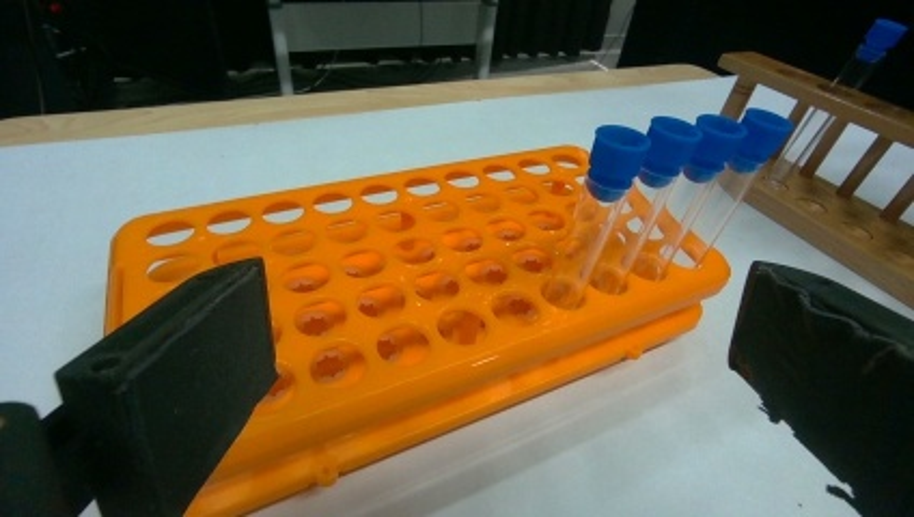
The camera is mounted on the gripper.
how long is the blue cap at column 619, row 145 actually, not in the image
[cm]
That's around 2.2 cm.

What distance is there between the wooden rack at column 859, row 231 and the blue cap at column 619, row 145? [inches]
Straight line: 11.0 in.

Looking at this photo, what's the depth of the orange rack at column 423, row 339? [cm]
That's 16.4 cm.

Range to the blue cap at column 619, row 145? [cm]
Around 13.3 cm.

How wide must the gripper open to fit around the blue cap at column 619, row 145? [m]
About 0.014 m, judging by the image.

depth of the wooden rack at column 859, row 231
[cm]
It's 30.6 cm away.

